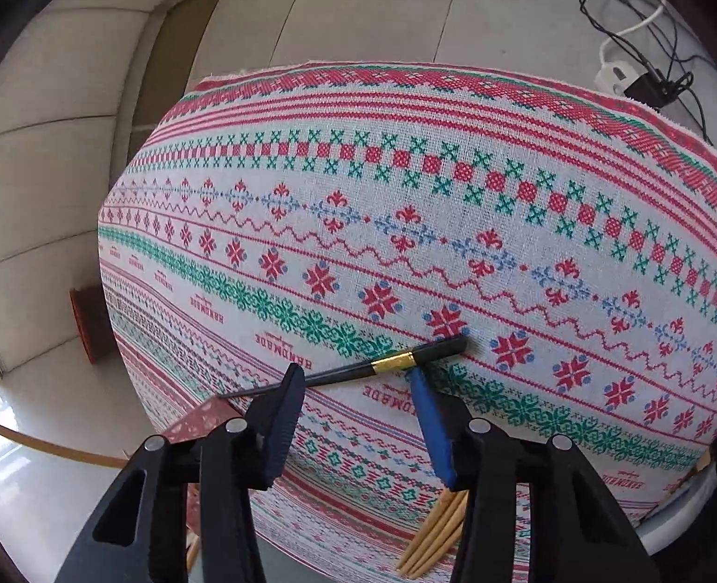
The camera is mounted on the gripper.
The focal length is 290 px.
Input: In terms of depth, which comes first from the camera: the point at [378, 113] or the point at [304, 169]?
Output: The point at [378, 113]
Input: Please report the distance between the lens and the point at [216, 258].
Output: 0.16 m
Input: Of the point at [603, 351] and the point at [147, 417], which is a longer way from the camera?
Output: The point at [147, 417]
